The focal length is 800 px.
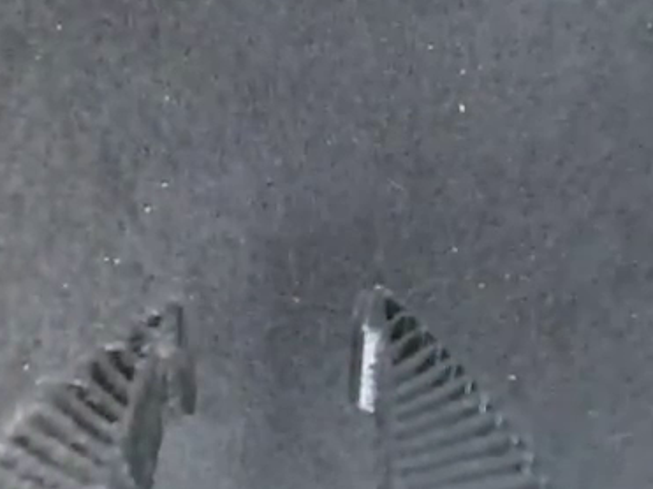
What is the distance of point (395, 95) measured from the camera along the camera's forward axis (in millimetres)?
138

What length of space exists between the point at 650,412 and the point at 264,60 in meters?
0.091

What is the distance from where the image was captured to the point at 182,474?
5.65 inches

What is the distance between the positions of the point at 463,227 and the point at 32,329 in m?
0.078

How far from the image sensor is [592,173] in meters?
0.142

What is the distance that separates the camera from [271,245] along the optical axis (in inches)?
5.51

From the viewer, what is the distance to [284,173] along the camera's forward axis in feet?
0.455

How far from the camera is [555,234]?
14.3 cm

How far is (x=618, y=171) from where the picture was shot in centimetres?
14.2

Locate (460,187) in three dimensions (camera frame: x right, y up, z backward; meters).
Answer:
(0.023, 0.010, -0.141)

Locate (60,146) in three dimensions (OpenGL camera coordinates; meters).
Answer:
(-0.046, 0.017, -0.136)

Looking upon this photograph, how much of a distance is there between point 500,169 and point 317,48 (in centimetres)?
3.8

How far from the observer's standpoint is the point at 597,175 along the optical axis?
0.142m

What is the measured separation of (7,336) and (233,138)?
5.4 centimetres

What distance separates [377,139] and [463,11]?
2.6 cm

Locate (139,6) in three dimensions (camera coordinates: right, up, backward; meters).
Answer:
(-0.032, 0.041, -0.134)

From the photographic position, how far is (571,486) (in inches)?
5.83

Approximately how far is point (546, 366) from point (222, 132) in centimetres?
7.0
